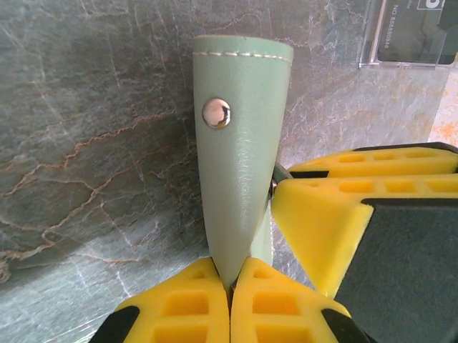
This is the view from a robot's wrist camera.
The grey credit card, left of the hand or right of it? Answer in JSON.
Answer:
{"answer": "right"}
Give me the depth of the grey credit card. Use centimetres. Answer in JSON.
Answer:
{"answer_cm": 19.7}
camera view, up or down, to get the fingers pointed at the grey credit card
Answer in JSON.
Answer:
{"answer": "up"}
